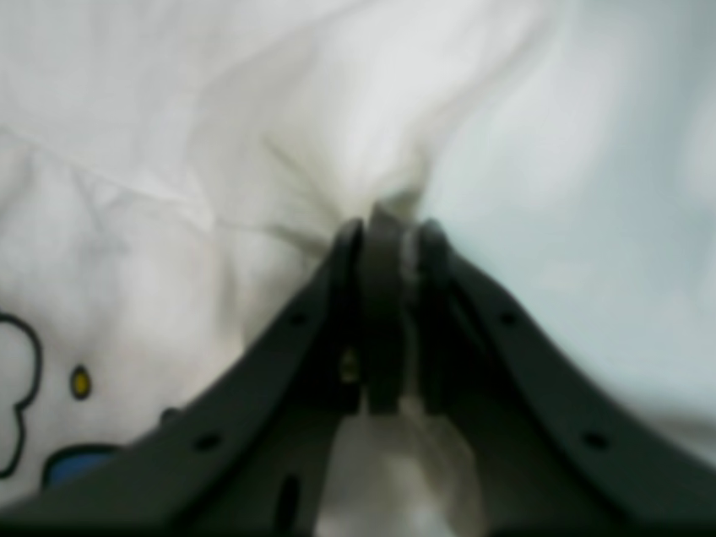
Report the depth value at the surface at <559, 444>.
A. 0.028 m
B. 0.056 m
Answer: B.
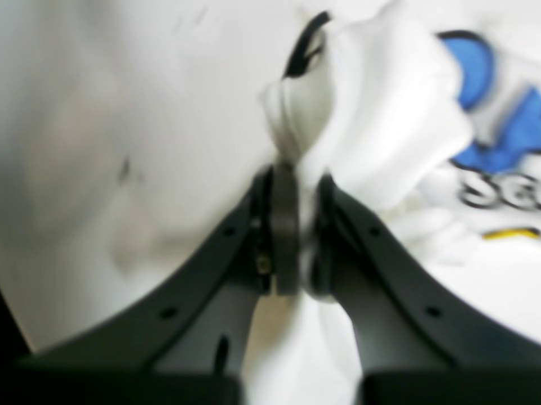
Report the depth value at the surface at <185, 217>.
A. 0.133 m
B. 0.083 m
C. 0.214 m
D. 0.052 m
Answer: C.
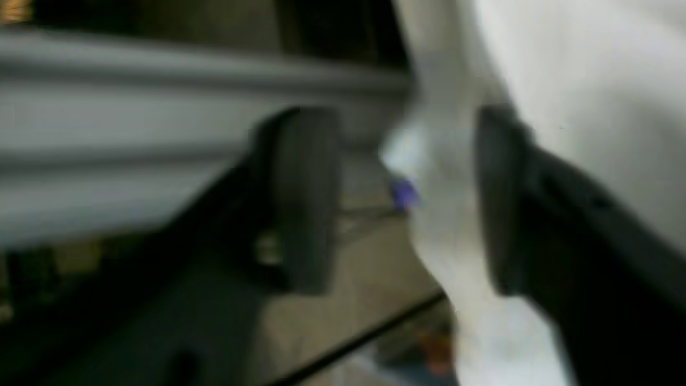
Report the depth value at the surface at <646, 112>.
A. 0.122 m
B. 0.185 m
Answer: A.
